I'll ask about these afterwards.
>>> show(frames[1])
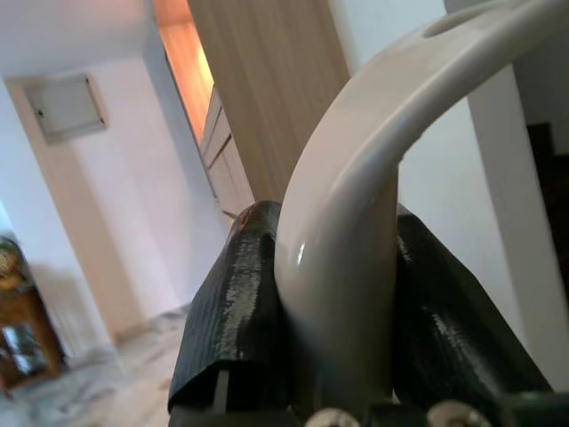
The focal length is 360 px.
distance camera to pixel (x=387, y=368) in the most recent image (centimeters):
6.5
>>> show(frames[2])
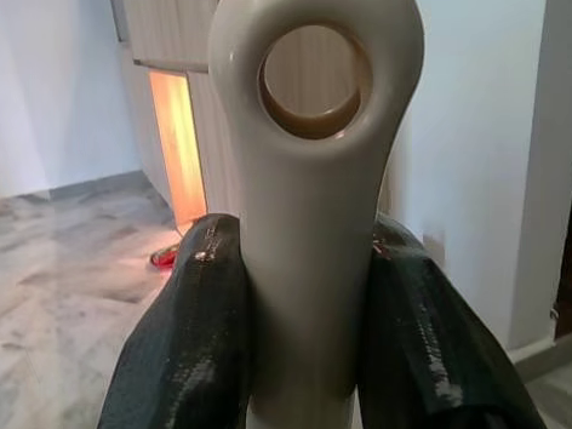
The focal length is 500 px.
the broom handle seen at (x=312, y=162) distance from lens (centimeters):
6.4
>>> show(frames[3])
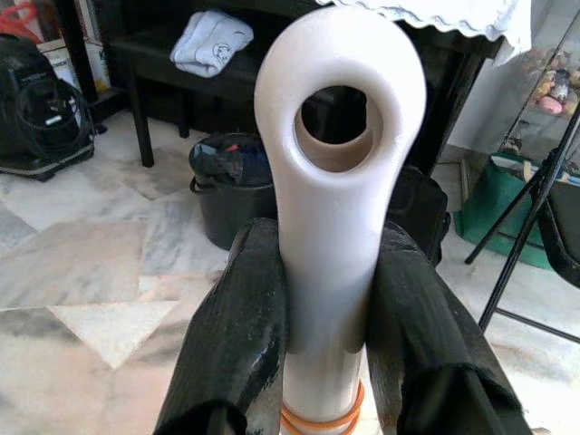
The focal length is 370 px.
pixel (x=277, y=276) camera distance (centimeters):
6.7
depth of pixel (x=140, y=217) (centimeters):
111.5
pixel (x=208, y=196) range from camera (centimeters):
94.2
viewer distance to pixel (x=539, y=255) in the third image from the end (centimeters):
84.5
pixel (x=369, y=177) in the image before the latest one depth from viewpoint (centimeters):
6.9
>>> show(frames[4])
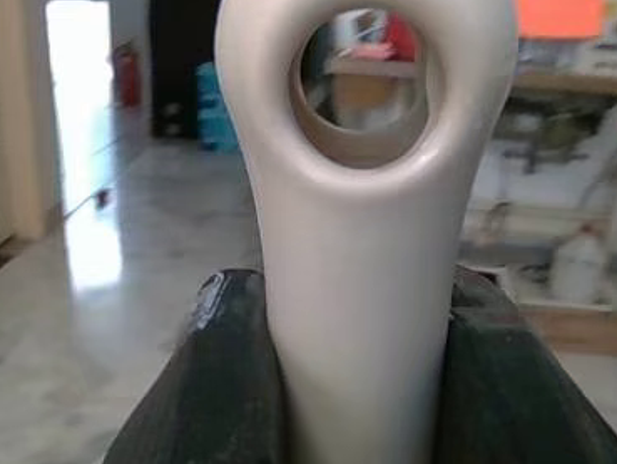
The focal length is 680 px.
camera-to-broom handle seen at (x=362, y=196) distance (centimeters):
6.5
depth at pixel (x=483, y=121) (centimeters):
7.0
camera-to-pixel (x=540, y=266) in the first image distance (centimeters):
84.8
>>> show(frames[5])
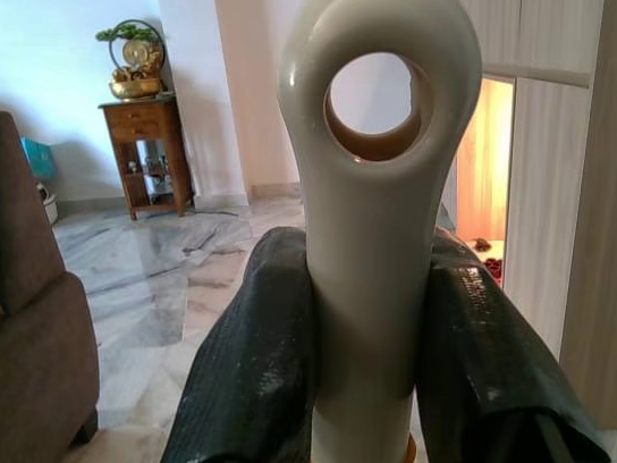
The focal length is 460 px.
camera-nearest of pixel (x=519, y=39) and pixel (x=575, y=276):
pixel (x=575, y=276)
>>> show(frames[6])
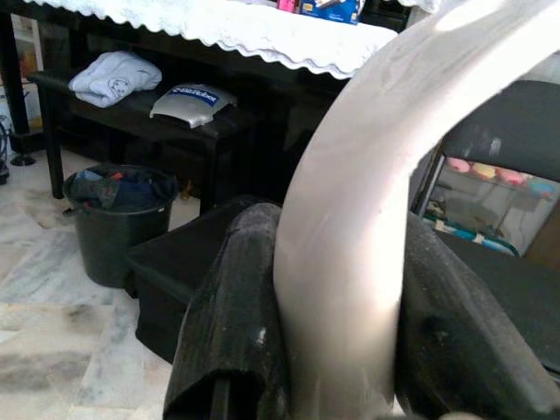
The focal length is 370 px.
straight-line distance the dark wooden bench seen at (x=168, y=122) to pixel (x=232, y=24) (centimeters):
28.0
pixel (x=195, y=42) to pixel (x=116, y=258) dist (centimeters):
57.4
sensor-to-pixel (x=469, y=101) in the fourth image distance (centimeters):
6.7
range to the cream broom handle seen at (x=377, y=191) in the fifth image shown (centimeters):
6.4
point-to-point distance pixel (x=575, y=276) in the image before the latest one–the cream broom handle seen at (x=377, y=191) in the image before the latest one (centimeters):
95.9
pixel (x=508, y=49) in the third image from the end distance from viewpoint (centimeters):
6.7
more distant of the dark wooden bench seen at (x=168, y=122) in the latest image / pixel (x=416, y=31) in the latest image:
dark wooden bench seen at (x=168, y=122) in the latest image
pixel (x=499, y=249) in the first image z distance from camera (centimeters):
84.4
